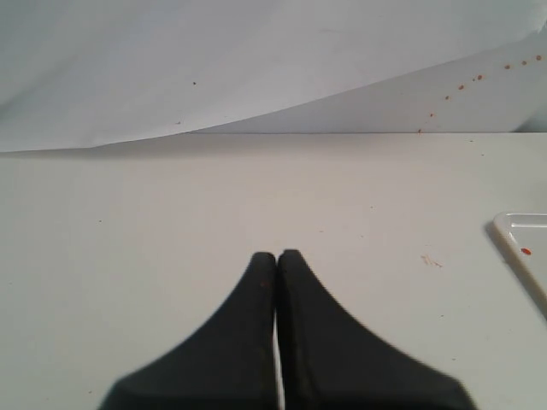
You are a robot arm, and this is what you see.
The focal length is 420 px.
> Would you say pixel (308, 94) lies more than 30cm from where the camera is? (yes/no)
Yes
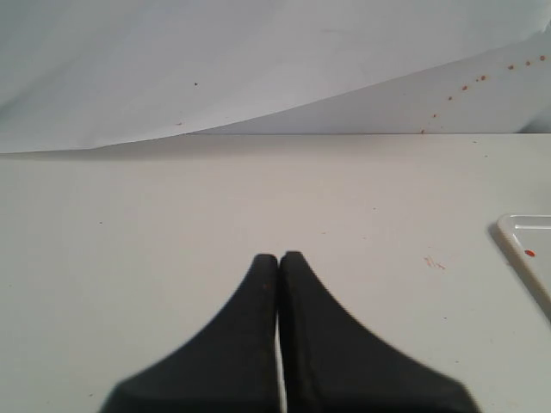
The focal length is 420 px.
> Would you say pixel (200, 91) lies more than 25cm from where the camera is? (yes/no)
Yes
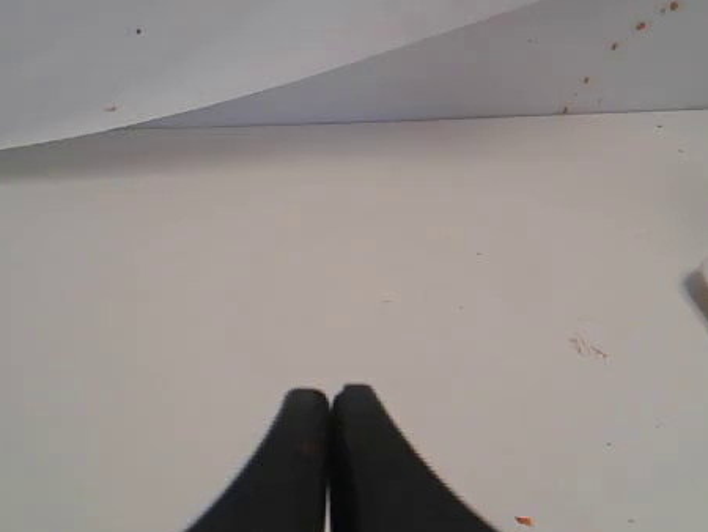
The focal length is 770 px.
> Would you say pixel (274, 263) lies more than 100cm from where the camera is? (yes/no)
No
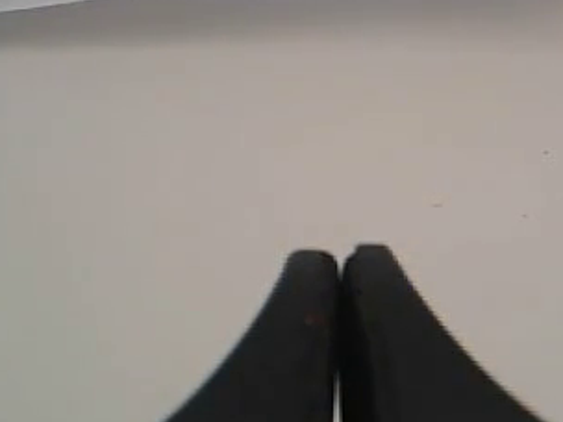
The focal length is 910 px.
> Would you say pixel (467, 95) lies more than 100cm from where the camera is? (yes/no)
No
